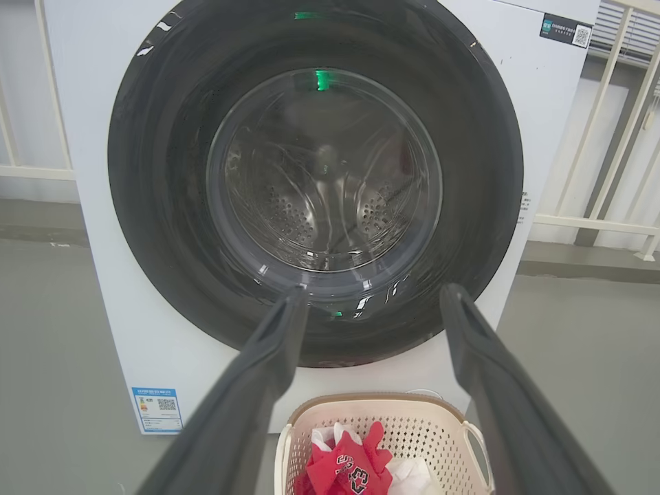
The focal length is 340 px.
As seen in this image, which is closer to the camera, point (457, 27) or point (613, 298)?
point (457, 27)

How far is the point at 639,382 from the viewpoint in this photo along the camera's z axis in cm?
76.0

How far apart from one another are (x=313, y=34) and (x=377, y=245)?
0.280 metres

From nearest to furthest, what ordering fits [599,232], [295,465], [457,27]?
1. [457,27]
2. [295,465]
3. [599,232]

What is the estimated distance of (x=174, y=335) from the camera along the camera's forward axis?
512mm

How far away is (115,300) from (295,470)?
0.332 metres

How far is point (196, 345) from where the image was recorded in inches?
20.47

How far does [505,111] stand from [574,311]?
1039 millimetres

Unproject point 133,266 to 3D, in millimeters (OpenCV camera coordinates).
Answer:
(-252, 24, 465)

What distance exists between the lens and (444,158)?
1.271 ft

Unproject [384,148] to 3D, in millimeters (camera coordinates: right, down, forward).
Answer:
(70, -125, 418)

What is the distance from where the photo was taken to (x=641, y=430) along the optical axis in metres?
0.629

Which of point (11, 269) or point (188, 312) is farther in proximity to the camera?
point (11, 269)

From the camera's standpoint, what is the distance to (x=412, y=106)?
367 millimetres

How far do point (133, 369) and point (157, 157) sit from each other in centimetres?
34.3

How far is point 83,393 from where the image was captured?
701mm

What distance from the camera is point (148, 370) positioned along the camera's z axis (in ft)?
1.774

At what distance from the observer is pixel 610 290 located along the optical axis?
1214 millimetres

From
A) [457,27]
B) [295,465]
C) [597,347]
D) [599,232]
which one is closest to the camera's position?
[457,27]

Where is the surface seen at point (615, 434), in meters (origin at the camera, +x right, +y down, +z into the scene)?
(0.595, 0.394, 0.622)

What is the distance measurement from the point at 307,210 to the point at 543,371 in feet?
2.456

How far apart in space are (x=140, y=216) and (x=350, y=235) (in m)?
0.260
